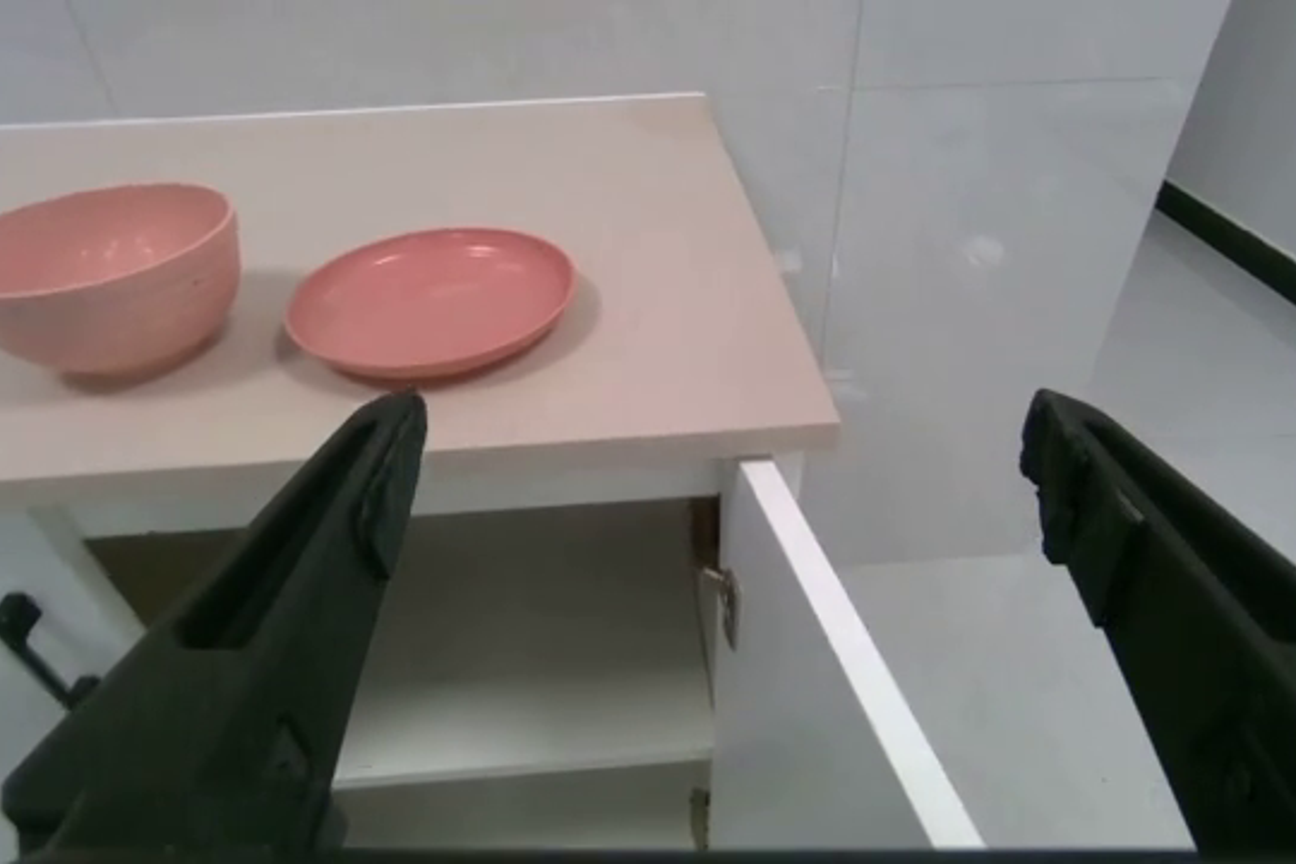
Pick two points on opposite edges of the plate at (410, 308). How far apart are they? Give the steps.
Real size: about 16.4 cm
Edge pixels: (285, 317), (573, 298)
Apparent size = sqrt((573 - 285)^2 + (317 - 298)^2) = 289 px
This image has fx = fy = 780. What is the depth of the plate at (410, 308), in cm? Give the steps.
Distance from the camera = focal length * real size / apparent size = 780 * 16.4 / 289 = 44.3 cm
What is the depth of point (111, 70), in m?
0.808
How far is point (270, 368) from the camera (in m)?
0.425
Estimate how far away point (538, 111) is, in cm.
74.9
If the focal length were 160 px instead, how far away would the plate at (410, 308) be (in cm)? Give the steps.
Distance from the camera = focal length * real size / apparent size = 160 * 16.4 / 289 = 9.1 cm
